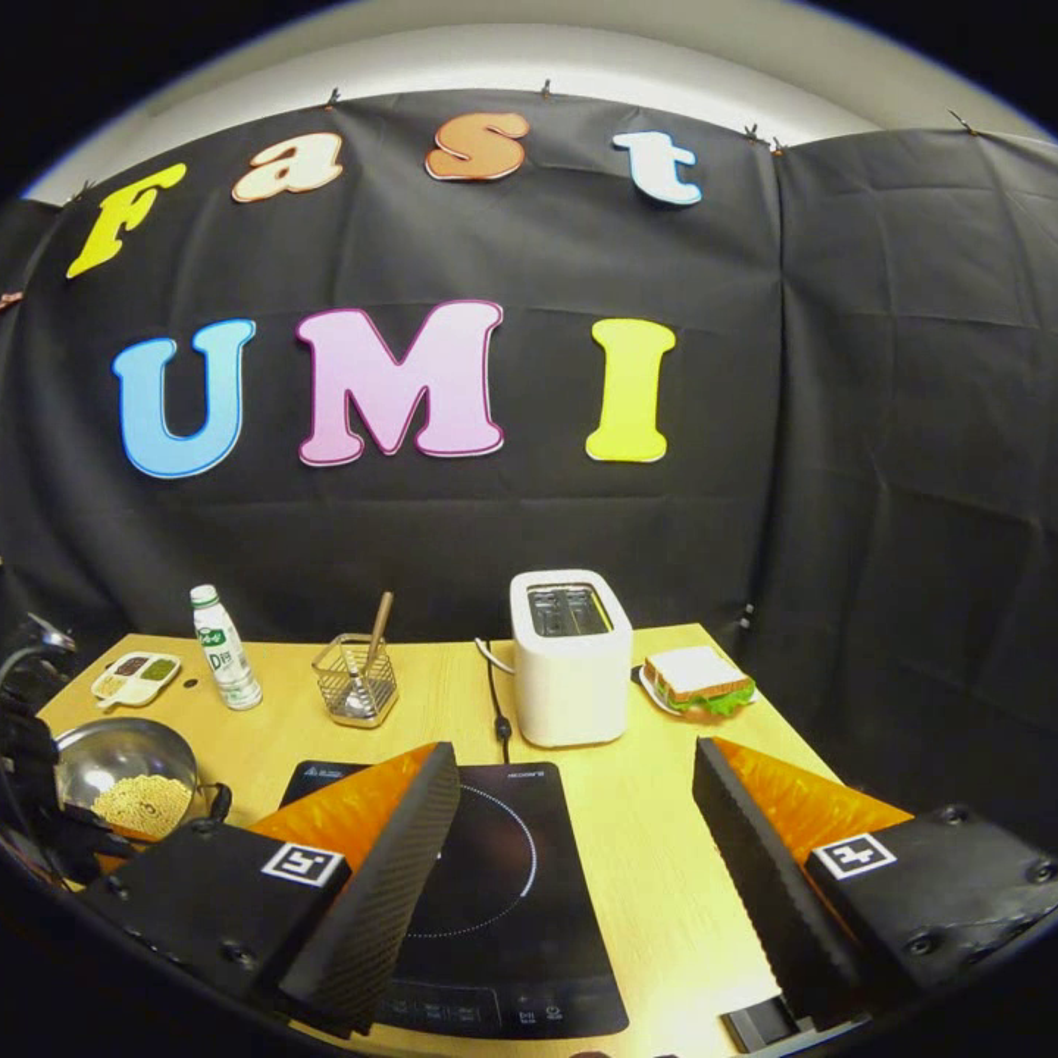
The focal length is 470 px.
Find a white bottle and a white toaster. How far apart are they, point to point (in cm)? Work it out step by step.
White bottle: at (225, 656), depth ≈ 50.9 cm
White toaster: at (572, 626), depth ≈ 51.4 cm
Offset across the image ≈ 48.8 cm
Depth offset = 51.4 - 50.9 = 0.5 cm
Straight-line distance = √(offset across the image² + depth offset²) = √(48.8² + 0.5²) = 48.8 cm
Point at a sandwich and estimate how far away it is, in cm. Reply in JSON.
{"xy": [695, 681], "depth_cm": 55.9}
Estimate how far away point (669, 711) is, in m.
0.559
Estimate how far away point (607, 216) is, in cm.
76.2
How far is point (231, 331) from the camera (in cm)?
62.1
